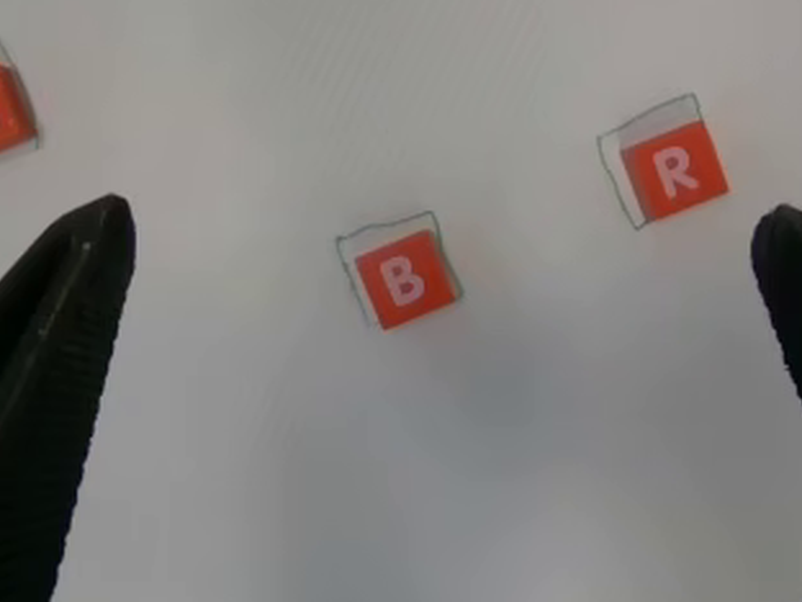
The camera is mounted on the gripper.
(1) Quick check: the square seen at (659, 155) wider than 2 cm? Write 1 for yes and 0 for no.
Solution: 1
